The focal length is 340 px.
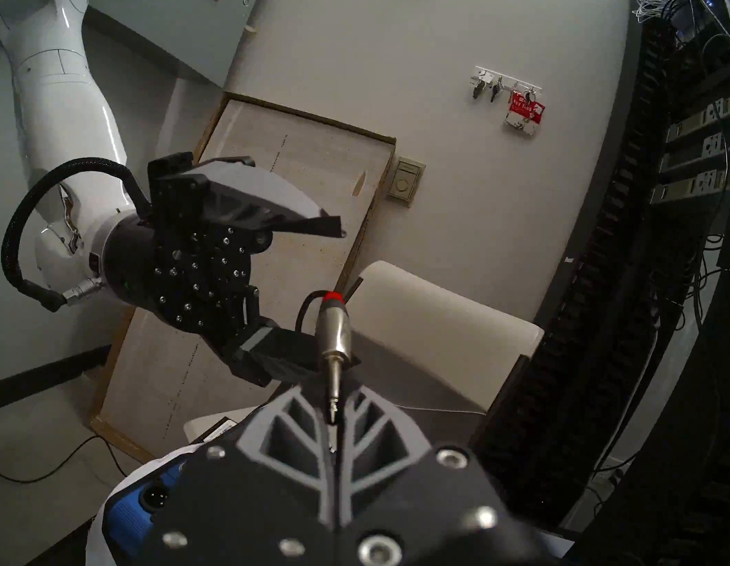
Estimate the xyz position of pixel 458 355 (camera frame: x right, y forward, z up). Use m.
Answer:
(0.217, 0.777, -0.164)

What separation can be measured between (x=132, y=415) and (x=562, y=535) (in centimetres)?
138.6

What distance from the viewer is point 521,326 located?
741 millimetres

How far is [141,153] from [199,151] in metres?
0.25

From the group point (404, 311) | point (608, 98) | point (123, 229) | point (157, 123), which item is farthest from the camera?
point (157, 123)

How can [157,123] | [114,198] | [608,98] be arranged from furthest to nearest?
1. [157,123]
2. [608,98]
3. [114,198]

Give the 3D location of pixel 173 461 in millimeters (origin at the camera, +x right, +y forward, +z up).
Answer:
(-129, 202, -122)

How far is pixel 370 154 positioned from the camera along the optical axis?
101.7 cm

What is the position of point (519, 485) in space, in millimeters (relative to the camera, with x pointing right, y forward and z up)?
(476, 949, -606)

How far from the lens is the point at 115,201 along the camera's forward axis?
0.23 metres

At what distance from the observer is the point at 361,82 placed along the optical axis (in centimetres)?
106.8

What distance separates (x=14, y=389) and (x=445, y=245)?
153.3cm

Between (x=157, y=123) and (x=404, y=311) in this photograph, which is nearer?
(x=404, y=311)

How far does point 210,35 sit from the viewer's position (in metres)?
0.92

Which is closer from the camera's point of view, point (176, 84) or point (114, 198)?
point (114, 198)

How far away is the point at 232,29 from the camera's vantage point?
0.99 meters

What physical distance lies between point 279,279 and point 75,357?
914 millimetres

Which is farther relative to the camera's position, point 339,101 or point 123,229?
point 339,101

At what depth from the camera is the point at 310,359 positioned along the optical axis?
0.19 metres

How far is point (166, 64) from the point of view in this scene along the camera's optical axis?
3.013ft

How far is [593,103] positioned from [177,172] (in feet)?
4.06

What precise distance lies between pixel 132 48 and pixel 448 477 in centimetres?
127.8

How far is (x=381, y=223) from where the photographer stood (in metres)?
1.11
